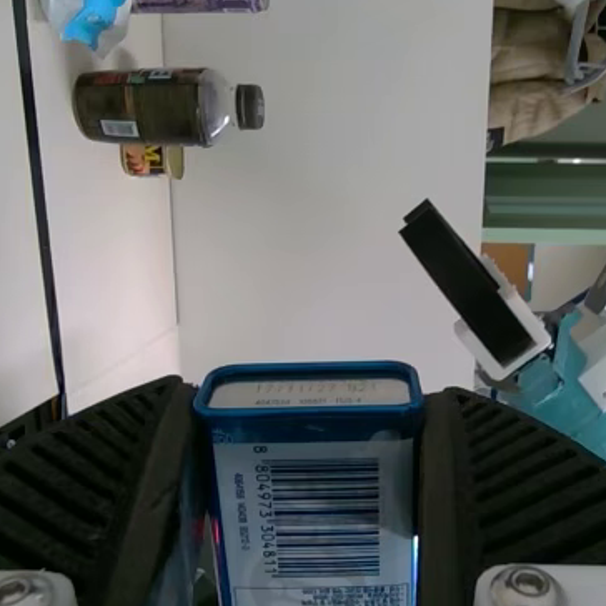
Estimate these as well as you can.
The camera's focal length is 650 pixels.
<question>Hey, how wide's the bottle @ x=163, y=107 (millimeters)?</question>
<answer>Maybe 64 mm.</answer>
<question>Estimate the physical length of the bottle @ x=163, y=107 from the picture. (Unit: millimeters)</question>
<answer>Probably 169 mm.</answer>
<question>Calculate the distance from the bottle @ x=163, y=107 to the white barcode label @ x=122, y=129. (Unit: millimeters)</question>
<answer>Looks like 48 mm.</answer>
